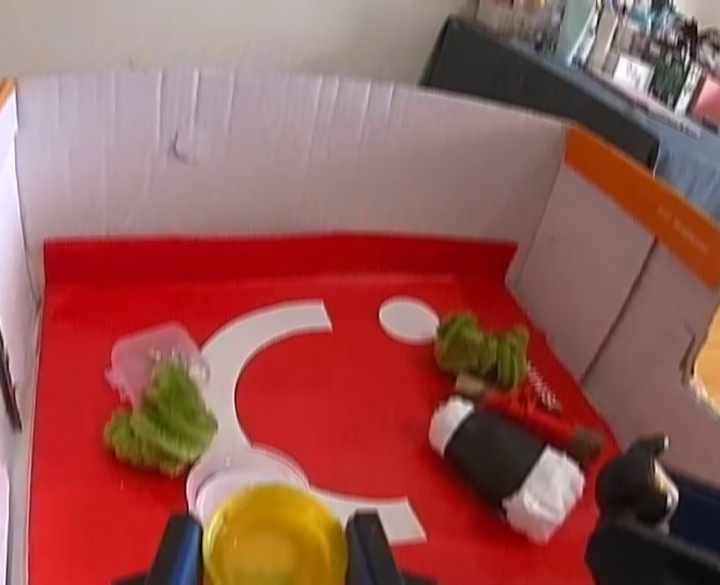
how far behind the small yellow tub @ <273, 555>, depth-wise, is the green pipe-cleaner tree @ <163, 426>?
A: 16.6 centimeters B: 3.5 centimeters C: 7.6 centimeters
C
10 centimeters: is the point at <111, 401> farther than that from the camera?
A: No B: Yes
B
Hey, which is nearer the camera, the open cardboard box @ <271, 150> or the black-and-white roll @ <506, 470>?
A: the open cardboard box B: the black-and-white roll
B
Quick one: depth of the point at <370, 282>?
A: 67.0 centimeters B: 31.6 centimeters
B
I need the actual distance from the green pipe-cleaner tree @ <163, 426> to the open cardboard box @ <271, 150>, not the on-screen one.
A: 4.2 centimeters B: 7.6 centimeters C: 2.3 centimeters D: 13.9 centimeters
D
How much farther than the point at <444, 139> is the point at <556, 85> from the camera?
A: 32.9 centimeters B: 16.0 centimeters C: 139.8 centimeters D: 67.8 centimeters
D
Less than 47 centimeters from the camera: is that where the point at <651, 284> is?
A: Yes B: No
A
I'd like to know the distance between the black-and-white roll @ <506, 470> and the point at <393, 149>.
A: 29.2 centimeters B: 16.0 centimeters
B
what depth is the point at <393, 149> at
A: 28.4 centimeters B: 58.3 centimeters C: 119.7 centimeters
A
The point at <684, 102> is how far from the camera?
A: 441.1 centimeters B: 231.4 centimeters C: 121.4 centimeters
C
